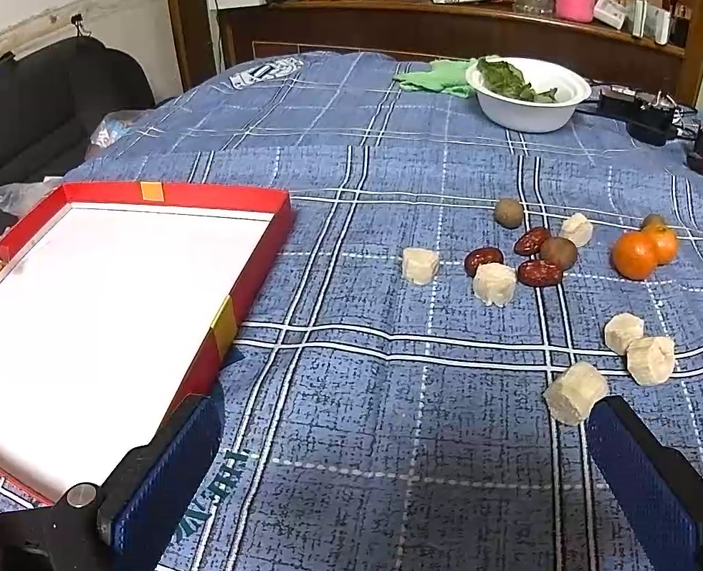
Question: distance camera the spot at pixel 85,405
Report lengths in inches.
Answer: 8.5 in

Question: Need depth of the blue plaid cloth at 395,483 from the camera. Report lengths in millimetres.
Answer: 184 mm

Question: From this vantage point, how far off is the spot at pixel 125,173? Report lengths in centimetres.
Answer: 42.1 cm

